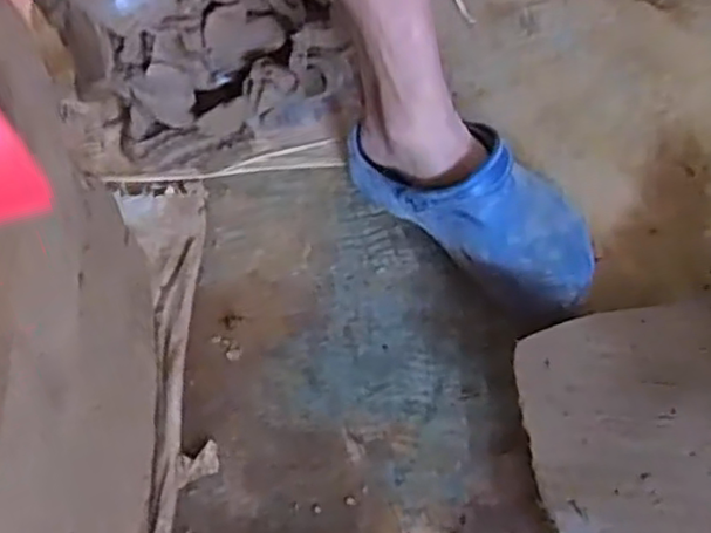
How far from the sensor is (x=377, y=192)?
70.8 cm

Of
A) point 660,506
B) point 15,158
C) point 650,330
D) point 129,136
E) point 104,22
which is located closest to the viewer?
point 15,158

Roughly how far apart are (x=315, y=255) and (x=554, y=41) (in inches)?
13.43

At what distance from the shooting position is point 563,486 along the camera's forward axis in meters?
0.545

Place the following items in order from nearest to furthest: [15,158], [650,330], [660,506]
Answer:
1. [15,158]
2. [660,506]
3. [650,330]

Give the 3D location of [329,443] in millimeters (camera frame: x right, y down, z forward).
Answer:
(-22, 150, 648)

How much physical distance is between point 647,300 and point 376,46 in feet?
1.006

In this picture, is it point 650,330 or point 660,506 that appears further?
point 650,330

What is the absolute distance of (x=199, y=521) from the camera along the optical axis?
631 millimetres

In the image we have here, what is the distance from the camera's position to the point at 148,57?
72.4cm

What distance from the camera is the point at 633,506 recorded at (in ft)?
1.782

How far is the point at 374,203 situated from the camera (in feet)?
2.411

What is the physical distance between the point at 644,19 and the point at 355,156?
1.143 feet

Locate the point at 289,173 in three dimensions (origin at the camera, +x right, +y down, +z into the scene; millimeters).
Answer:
(-62, -87, 751)

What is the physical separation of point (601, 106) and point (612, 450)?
37.2 centimetres

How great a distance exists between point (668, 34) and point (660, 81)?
58mm

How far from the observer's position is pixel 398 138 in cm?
65.7

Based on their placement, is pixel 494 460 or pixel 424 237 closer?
pixel 494 460

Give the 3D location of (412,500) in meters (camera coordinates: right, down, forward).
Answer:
(0.047, 0.193, 0.625)

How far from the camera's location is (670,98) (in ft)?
2.512

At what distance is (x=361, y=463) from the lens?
64.0 cm

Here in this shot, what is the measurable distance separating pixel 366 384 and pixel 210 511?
6.59 inches

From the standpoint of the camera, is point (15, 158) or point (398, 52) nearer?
point (15, 158)
